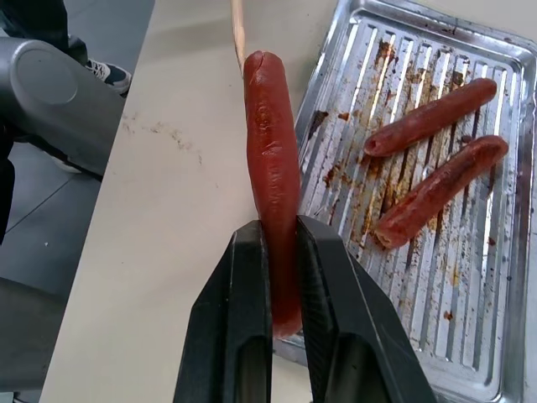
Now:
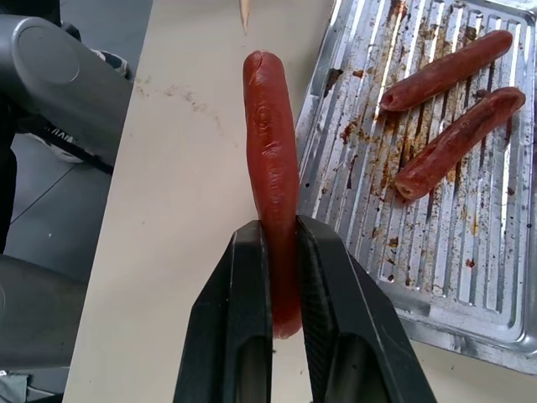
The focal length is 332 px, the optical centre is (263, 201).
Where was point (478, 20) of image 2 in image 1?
[465, 65]
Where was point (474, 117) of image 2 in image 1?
[456, 167]
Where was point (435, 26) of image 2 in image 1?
[422, 70]
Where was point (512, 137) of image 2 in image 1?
[495, 185]
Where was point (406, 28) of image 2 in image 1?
[393, 71]
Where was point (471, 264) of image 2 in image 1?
[450, 316]
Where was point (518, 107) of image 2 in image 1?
[501, 156]
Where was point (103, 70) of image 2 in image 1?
[101, 91]
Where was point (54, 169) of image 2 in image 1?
[54, 178]
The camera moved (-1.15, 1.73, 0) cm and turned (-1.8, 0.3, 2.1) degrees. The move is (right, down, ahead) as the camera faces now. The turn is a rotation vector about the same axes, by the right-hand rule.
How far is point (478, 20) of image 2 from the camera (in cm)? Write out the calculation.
Same point in image 1: (465, 65)
Lens distortion: small
Without the rotation = (465, 65) rotated by (1.8, -0.3, -2.1) degrees = (460, 46)
Shift in y = 46 - 20 = 26 px
Pixels from centre = 46 - 201 = -155 px
Depth = (focal length * move down - pixels from centre * move ahead) / shift = (332 * 1.73 - (-155) * 0) / 26 = (574.36 - 0) / 26 = 574.36 / 26 = 22.1 cm
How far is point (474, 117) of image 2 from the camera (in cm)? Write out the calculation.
Same point in image 1: (456, 167)
Lens distortion: small
Without the rotation = (456, 167) rotated by (1.8, -0.3, -2.1) degrees = (453, 150)
Shift in y = 150 - 117 = 33 px
Pixels from centre = 150 - 201 = -51 px
Depth = (focal length * move down - pixels from centre * move ahead) / shift = (332 * 1.73 - (-51) * 0) / 33 = (574.36 - 0) / 33 = 574.36 / 33 = 17.4 cm
